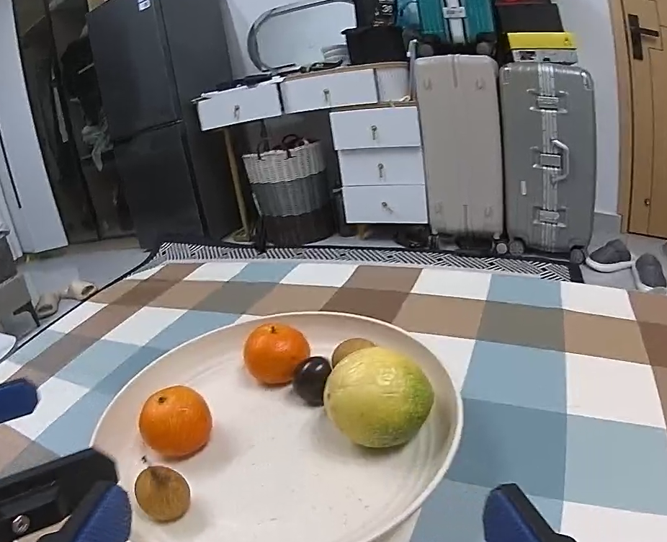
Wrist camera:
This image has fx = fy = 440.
Looking at this photo, what's the depth of the spot at pixel 160,184? (Unit: cm) Digits only.
238.5

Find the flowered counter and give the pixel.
no flowered counter in this image

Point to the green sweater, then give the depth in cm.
can't see any green sweater

I'm checking: the yellow-green fruit further than 9cm from the camera?
yes

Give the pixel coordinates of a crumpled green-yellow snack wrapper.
not in this picture

